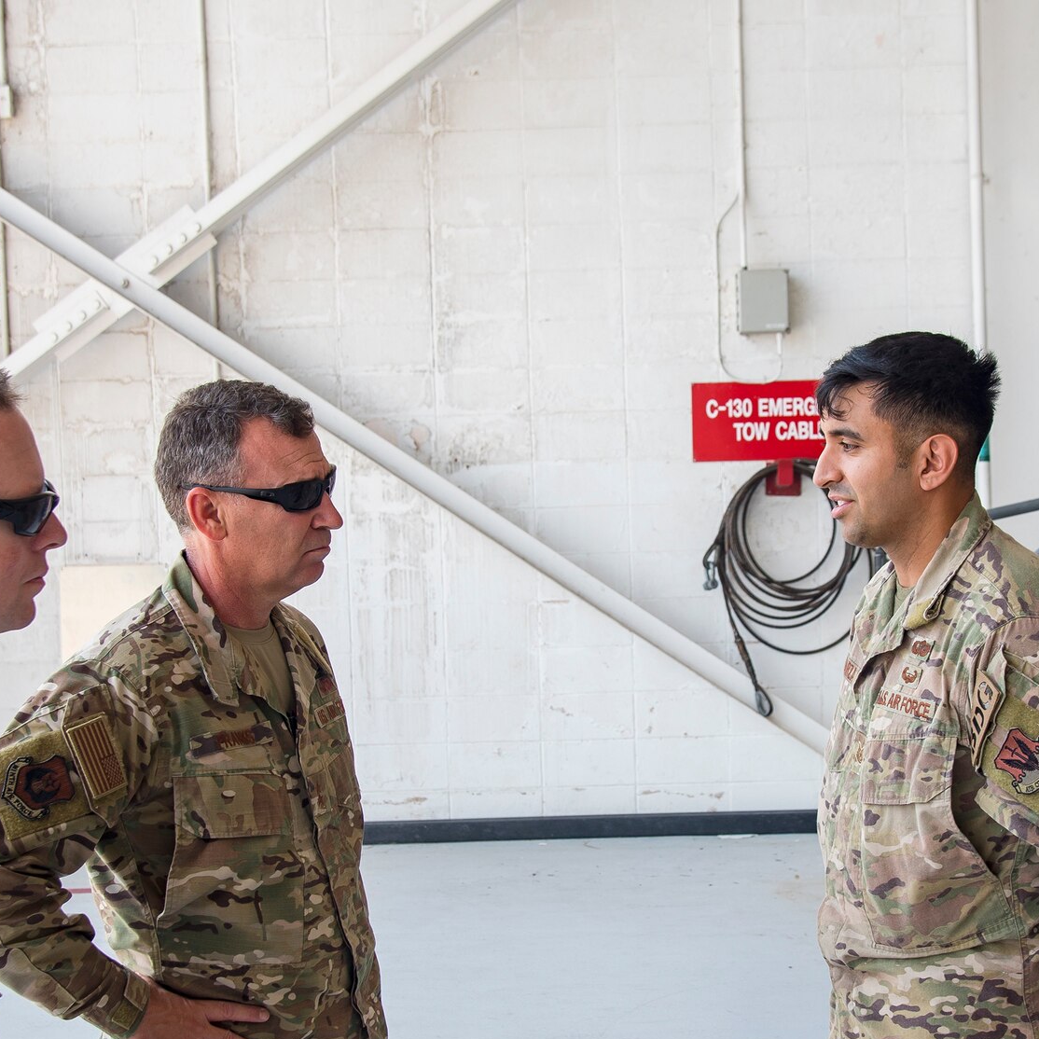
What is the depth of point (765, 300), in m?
6.152
